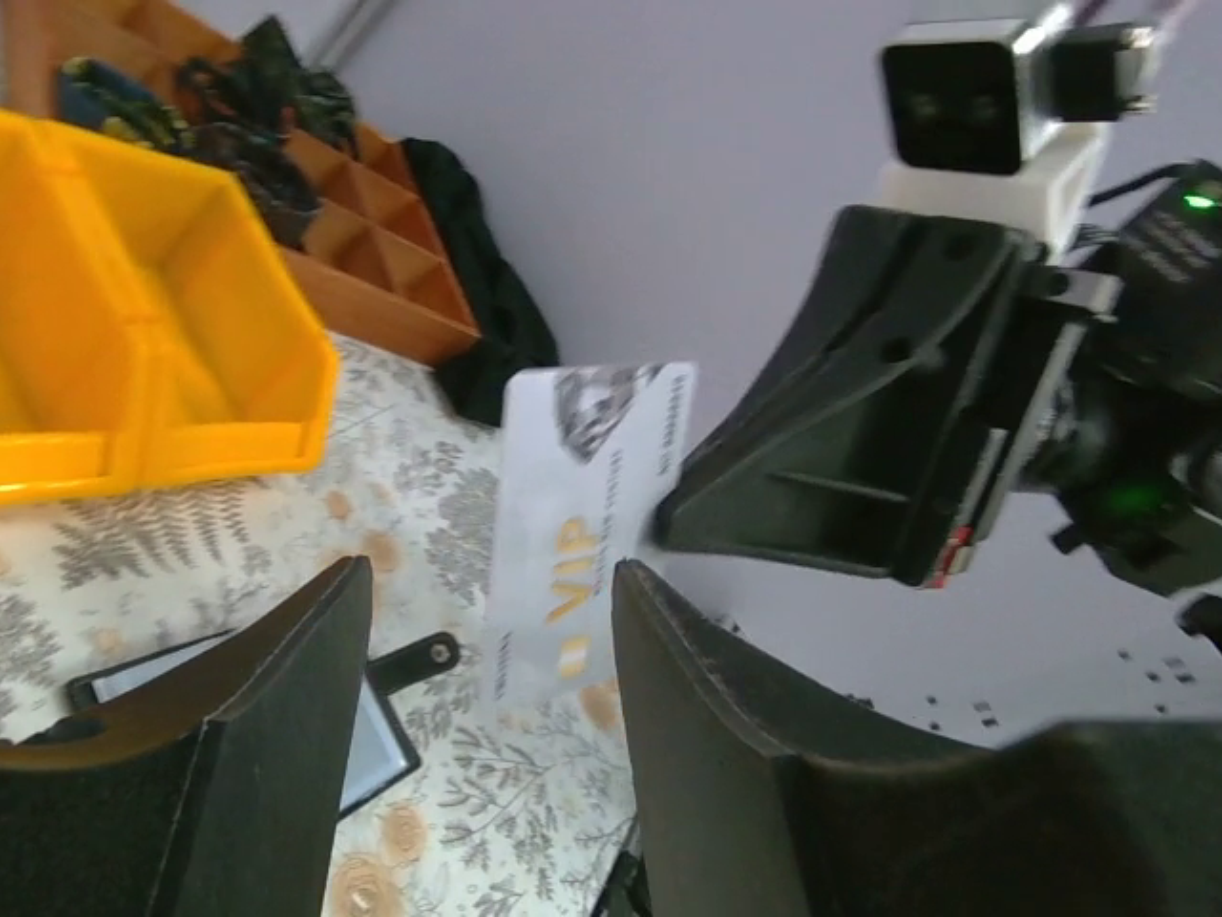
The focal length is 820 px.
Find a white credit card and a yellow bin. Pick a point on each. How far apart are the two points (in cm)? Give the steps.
White credit card: at (592, 421), depth ~ 18.6 cm
Yellow bin: at (239, 342), depth ~ 48.8 cm
Difference across the image ~ 18.9 cm
Depth difference = 48.8 - 18.6 = 30.2 cm
Straight-line distance = sqrt(difference across the image**2 + depth difference**2) = sqrt(18.9**2 + 30.2**2) = 35.6 cm
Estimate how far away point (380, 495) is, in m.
0.554
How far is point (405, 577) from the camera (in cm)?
52.5
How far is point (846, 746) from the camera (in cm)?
6.7
